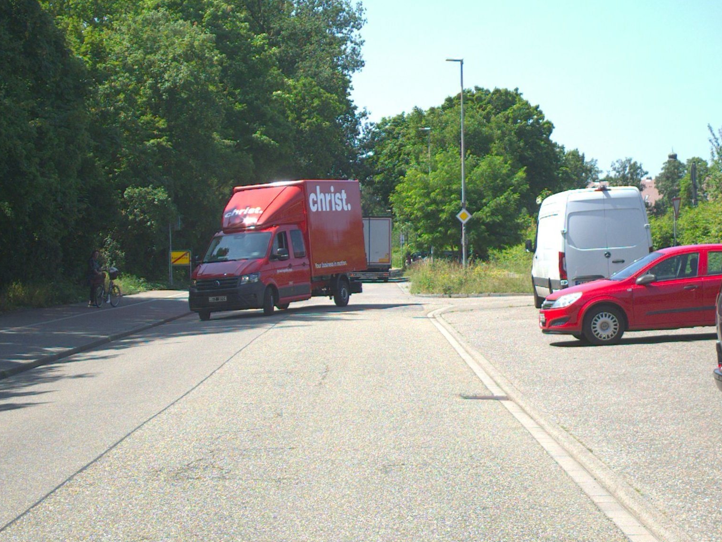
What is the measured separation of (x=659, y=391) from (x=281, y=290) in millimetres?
23062

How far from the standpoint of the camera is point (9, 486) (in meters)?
11.1

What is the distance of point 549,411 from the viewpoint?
15676 millimetres

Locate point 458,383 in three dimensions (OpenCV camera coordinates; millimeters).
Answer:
(1165, 1332, 19321)

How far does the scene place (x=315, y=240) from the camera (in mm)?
42050

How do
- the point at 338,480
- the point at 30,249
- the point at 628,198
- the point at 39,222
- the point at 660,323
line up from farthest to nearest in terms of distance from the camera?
the point at 30,249 > the point at 39,222 > the point at 628,198 > the point at 660,323 > the point at 338,480

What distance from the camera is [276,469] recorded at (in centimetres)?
1158

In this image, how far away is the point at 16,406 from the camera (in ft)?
57.9

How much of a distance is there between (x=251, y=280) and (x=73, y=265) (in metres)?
18.3

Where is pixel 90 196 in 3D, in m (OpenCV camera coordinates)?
(-8.11, -2.21, 48.86)

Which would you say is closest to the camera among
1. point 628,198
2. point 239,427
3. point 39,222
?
point 239,427

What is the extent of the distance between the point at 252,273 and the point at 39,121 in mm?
6971

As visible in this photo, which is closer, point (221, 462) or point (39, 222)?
point (221, 462)

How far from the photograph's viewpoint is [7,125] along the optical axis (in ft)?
131

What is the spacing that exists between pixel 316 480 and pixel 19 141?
3014 cm

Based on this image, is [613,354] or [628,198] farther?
[628,198]

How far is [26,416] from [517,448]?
5749mm

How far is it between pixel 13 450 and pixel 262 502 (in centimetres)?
387

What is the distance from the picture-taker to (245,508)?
9814 mm

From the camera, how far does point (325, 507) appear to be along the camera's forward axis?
986cm

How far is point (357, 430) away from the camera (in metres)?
14.1

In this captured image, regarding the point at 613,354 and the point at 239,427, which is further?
the point at 613,354

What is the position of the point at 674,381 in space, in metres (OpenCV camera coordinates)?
(3.54, 1.24, 18.30)
